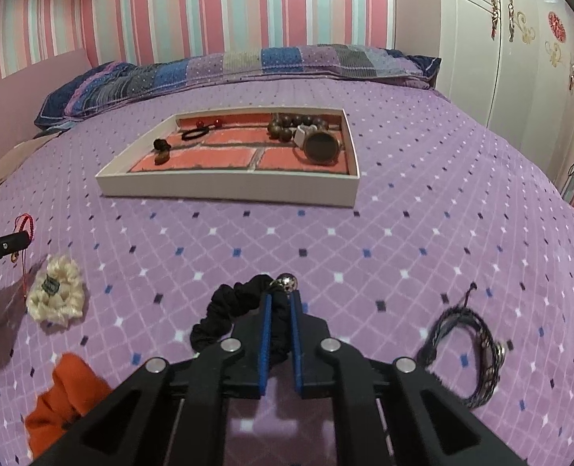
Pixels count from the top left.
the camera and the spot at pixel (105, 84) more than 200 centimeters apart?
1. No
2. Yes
1.
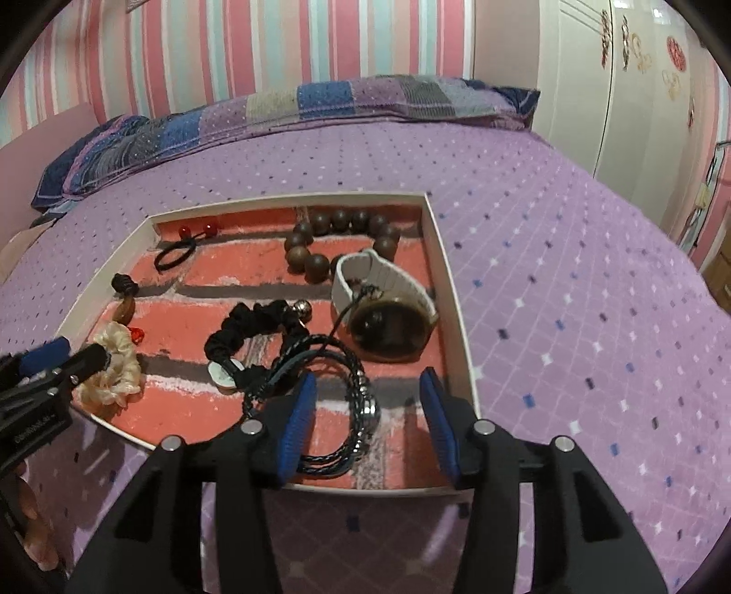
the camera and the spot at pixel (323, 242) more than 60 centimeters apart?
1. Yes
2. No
2.
